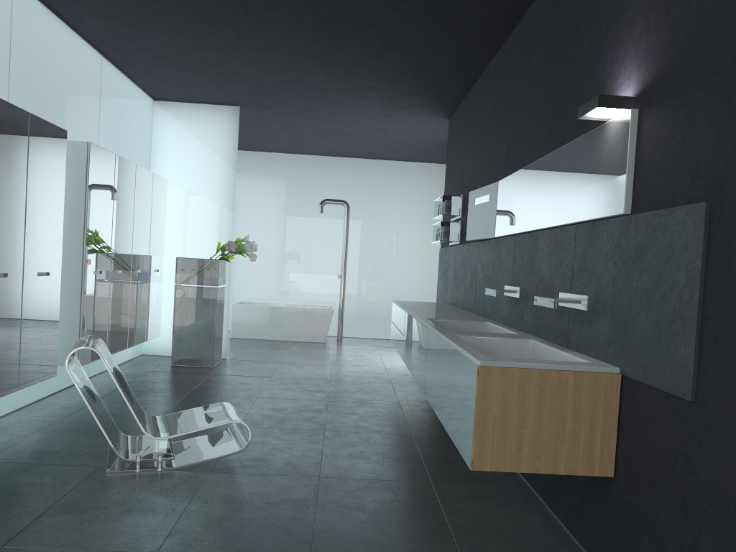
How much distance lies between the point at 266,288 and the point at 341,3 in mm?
8409

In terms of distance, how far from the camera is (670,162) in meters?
2.87

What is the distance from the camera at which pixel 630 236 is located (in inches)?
125

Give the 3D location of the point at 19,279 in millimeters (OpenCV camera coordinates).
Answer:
(-2743, -78, 5009)

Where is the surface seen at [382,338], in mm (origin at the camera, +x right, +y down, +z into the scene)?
(297, 1023, 13497)

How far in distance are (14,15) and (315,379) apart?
515 centimetres

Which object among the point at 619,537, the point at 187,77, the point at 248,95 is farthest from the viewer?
the point at 248,95

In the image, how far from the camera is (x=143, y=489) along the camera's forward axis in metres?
4.11

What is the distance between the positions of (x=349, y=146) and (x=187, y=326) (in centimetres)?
516

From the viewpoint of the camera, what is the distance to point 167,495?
4.02 m

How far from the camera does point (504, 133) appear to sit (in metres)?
6.04

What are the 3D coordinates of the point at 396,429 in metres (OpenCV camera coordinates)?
(0.27, 1.32, 6.02)

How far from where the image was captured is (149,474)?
14.4 ft

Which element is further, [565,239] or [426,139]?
[426,139]

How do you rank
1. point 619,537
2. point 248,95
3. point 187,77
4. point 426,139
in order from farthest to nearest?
point 426,139 > point 248,95 > point 187,77 > point 619,537

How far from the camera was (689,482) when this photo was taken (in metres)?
2.57

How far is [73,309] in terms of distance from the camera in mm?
6278

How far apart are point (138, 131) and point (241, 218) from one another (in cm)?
458

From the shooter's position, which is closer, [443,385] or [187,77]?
[443,385]

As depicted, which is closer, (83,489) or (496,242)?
(83,489)

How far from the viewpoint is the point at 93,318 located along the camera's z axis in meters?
6.55

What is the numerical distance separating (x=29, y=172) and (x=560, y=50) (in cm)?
417

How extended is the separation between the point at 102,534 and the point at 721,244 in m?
3.30
